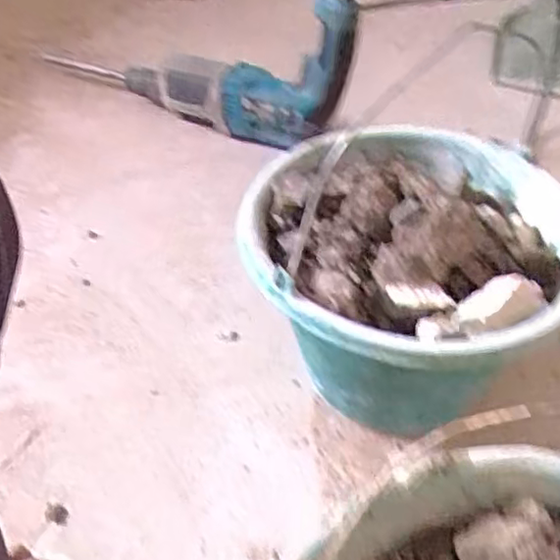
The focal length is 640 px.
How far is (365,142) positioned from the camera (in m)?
0.60

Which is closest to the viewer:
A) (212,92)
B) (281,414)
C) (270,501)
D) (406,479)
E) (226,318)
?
(406,479)

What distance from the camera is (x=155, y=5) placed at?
56.81 inches

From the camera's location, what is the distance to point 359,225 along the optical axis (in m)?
0.48

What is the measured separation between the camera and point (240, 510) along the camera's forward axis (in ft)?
1.69

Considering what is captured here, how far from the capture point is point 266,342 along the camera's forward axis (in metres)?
0.64

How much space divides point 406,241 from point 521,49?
0.70 metres

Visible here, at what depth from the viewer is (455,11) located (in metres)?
1.30

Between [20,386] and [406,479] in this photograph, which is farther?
[20,386]

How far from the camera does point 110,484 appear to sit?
20.87 inches

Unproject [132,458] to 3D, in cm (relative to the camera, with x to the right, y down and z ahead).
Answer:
(-12.7, 15.4, 54.6)

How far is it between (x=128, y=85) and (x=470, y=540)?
34.97 inches

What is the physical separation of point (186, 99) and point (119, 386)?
48.8 centimetres

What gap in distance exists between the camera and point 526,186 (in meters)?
0.55

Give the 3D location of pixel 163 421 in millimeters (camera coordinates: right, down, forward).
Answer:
(-105, 127, 569)

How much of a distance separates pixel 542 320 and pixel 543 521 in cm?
13.4

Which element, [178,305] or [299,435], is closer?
[299,435]

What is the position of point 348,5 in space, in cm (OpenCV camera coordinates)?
(8.0, -32.1, 76.8)

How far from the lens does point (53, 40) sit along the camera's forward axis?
1.35 meters

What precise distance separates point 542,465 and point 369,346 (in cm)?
12.5

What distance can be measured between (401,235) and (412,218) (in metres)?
0.01

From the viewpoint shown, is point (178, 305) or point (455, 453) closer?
point (455, 453)

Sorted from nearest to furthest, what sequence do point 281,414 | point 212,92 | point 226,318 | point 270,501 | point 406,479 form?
point 406,479 < point 270,501 < point 281,414 < point 226,318 < point 212,92
